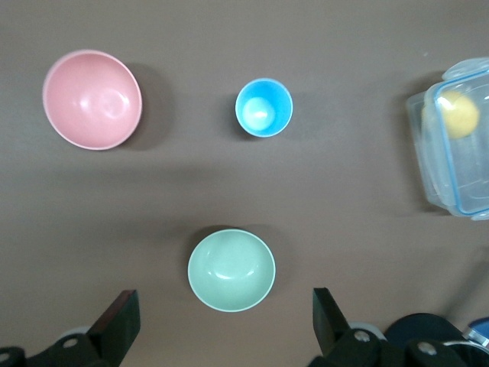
To be level with the blue bowl at x=263, y=101, the gripper must still advance 0.314 m.
The in-plane displacement between the gripper axis and the blue bowl at x=263, y=101 amounts to 0.041 m to the right and 0.154 m up.
The green bowl at x=231, y=264 sits 0.344 m from the gripper's fingertips.
